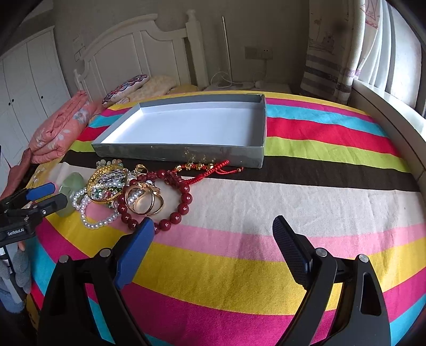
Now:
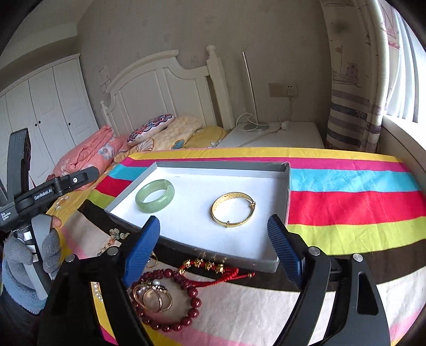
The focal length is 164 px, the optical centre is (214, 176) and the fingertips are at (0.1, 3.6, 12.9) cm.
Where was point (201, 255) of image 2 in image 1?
[191, 159]
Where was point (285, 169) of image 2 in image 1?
[261, 100]
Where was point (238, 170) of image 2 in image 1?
[218, 102]
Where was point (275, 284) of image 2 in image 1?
[264, 177]
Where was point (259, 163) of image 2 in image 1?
[237, 94]
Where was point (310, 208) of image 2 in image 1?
[285, 128]
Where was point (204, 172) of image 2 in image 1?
[185, 106]
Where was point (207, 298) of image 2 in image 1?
[202, 194]
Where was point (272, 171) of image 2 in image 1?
[249, 102]
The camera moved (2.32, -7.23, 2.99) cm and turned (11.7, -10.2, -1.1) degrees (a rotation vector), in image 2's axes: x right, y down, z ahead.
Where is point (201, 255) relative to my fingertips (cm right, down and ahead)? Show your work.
Match in image 1: (191, 159)
Lens distortion: too large to triangulate
Depth ≈ 16.7 cm
Right of the camera ≈ -1.4 cm
Down from the camera ≈ 8.8 cm
Offset = (right, down, depth) - fingertips = (-1.4, 8.8, 16.7) - (0.1, 3.6, 12.9) = (-1.5, 5.2, 3.8) cm
Would closing now pinch that exact spot? no
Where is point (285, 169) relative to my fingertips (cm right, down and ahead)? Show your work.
Match in image 1: (261, 100)
Lens distortion: too large to triangulate
Depth ≈ 25.0 cm
Right of the camera ≈ 11.6 cm
Down from the camera ≈ -1.0 cm
Offset = (right, down, depth) - fingertips = (11.6, -1.0, 25.0) - (0.1, 3.6, 12.9) = (11.5, -4.6, 12.1) cm
Would closing now pinch that exact spot? no
